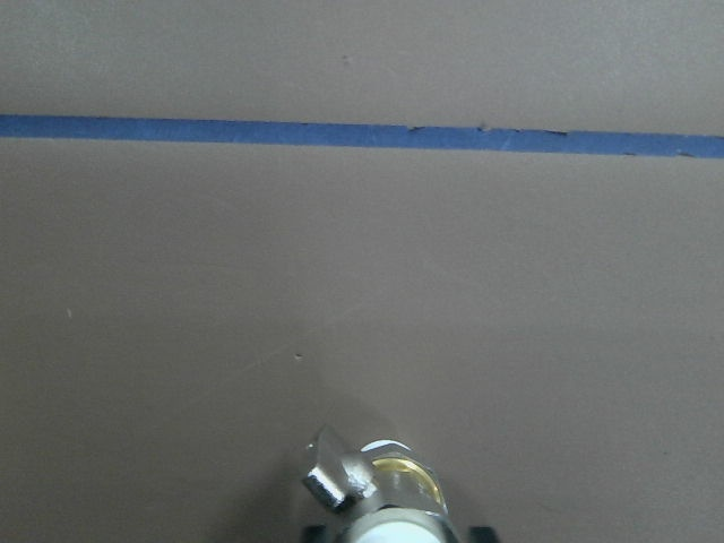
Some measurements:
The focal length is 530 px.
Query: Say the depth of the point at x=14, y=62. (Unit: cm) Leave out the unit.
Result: 23.1
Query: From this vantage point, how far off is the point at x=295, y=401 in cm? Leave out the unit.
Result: 22.9
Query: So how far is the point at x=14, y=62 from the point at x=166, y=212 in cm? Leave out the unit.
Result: 9.5
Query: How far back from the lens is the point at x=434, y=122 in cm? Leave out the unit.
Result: 23.0
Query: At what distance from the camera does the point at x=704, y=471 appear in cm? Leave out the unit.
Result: 22.8
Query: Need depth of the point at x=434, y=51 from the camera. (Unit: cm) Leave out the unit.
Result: 23.0
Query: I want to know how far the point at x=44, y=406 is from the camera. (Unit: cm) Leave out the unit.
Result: 22.9
